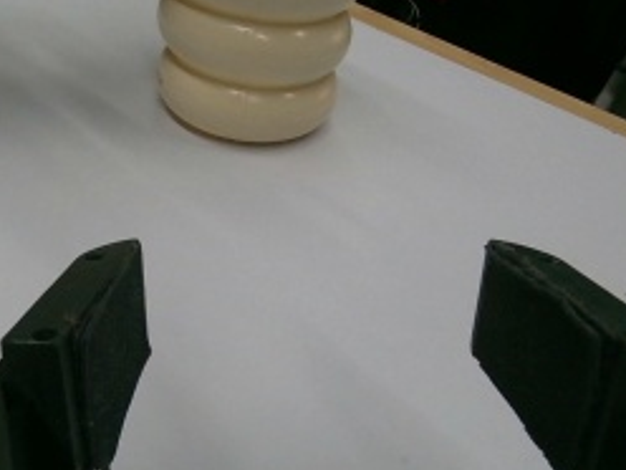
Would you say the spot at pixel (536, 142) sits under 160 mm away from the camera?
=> no
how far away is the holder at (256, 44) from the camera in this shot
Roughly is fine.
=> 260 mm
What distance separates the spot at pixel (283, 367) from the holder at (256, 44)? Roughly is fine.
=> 153 mm
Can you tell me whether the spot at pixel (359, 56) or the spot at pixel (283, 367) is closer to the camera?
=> the spot at pixel (283, 367)
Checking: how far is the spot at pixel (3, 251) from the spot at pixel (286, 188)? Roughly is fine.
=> 130 mm
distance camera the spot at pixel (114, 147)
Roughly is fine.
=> 270 mm
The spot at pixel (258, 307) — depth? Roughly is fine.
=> 210 mm
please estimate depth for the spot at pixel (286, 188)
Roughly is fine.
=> 272 mm
